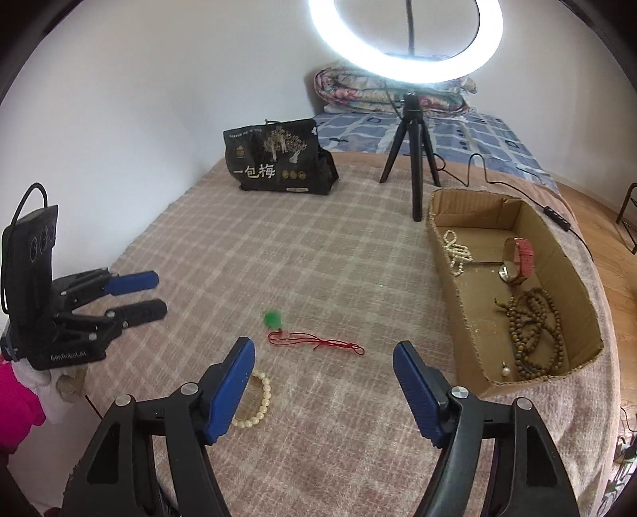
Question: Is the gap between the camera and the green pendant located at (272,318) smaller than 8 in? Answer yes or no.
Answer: No.

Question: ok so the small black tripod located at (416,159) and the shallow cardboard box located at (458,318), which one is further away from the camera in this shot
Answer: small black tripod

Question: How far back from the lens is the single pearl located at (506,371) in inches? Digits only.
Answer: 6.7

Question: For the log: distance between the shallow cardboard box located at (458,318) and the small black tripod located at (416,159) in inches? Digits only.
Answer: 10.1

